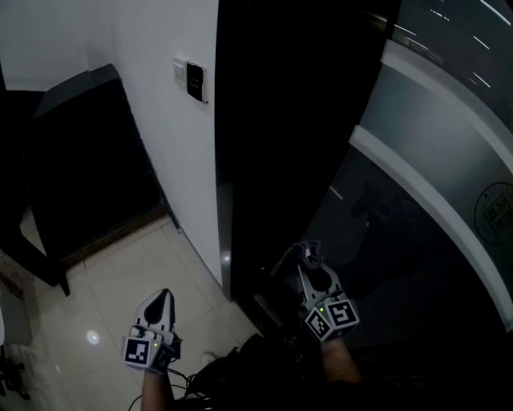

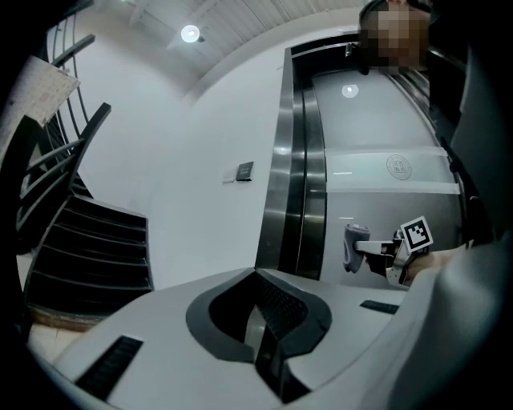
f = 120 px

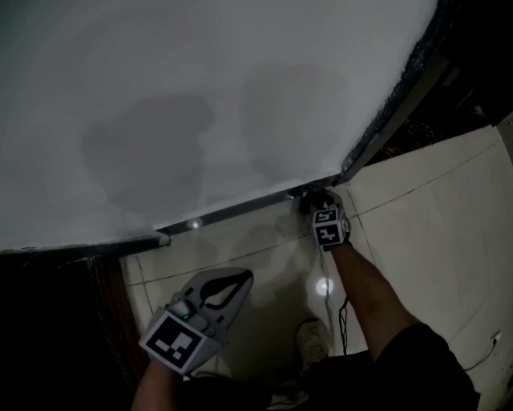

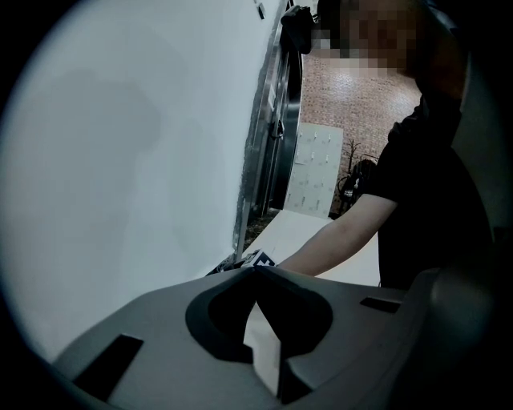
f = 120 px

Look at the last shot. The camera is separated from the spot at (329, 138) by 1933 mm.
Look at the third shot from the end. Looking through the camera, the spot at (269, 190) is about 390 mm away.
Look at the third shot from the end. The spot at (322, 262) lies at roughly 410 mm from the camera.
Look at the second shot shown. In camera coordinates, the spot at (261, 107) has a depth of 646 mm.
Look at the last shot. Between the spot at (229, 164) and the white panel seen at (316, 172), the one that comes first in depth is the spot at (229, 164).
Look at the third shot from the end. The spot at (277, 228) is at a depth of 338 mm.
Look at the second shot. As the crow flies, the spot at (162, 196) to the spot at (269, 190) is 1355 mm.
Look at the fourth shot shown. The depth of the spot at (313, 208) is 2099 mm.
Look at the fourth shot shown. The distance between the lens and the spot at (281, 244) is 952 mm.
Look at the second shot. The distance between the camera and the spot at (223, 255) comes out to 470 mm.
